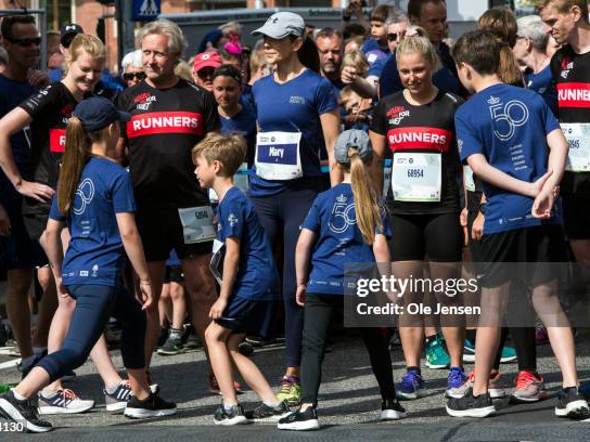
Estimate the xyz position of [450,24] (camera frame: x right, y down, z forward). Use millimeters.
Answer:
(1633, -2065, 29897)

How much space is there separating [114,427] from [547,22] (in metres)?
3.23

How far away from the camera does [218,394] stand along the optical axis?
1692cm

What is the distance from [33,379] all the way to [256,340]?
22.6 feet

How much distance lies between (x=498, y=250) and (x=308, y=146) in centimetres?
251

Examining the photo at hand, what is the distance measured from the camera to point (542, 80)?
728 inches

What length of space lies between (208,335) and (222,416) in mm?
472

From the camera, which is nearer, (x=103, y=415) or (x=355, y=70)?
(x=103, y=415)

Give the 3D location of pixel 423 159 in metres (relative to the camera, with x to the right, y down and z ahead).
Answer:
(0.74, -0.35, 16.42)

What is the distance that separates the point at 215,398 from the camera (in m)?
16.7

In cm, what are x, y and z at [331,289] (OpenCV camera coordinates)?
(19, 35, 1459)

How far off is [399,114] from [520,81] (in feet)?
3.14

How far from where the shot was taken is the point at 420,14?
19.0 m

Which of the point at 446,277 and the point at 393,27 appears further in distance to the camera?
the point at 393,27

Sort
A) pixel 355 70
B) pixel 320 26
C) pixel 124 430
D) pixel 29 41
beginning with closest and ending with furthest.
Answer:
1. pixel 124 430
2. pixel 29 41
3. pixel 355 70
4. pixel 320 26

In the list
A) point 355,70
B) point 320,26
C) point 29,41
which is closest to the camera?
point 29,41

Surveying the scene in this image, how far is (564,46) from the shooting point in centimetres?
1579

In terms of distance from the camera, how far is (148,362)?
16.5 meters

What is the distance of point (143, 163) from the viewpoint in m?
16.5

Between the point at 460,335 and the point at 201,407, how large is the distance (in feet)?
5.07

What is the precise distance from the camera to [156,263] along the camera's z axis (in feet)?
54.1

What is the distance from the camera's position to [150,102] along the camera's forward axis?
16.5 m

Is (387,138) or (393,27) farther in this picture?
(393,27)
